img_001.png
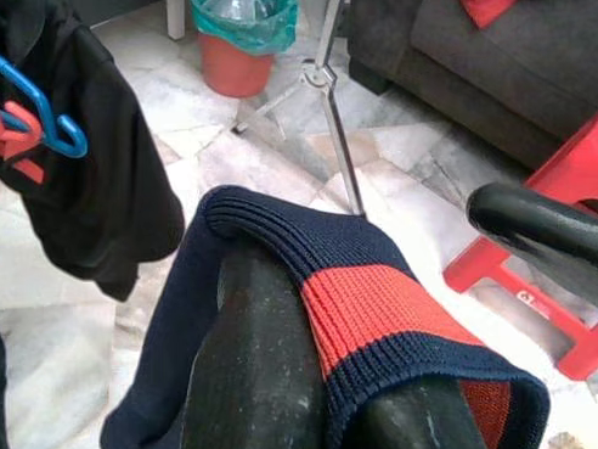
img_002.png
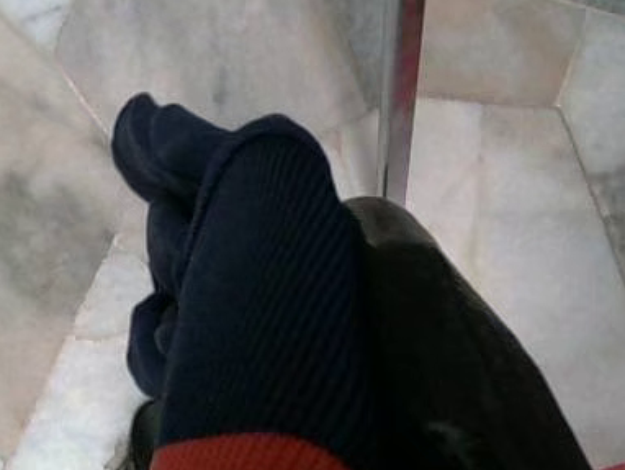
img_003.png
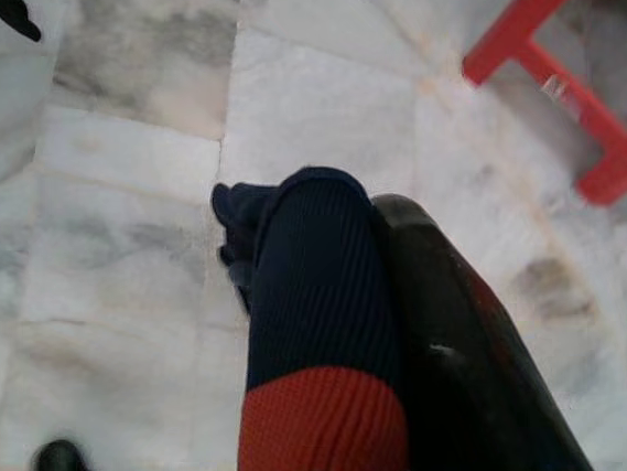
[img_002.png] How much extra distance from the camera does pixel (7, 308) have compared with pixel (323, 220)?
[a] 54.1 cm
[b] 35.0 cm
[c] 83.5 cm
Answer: [a]
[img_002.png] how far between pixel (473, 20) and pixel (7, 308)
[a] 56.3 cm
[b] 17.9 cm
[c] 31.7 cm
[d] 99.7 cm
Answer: [a]
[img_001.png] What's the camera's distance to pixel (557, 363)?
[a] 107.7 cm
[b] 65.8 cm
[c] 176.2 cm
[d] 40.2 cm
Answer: [a]
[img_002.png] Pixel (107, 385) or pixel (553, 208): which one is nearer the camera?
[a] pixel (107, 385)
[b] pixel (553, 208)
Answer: [a]
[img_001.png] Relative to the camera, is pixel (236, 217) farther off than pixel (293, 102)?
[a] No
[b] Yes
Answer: [a]
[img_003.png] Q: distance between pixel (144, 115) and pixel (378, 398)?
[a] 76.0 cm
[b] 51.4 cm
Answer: [a]
